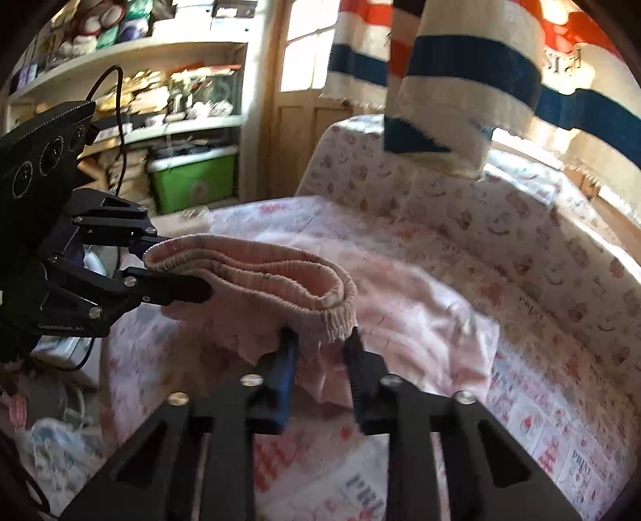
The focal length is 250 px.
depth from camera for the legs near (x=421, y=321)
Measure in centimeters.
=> Its depth is about 19.0 cm.
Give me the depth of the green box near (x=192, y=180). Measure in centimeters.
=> Depth: 99.6 cm.
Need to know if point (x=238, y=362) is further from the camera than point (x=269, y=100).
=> no
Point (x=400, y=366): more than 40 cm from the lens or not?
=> no
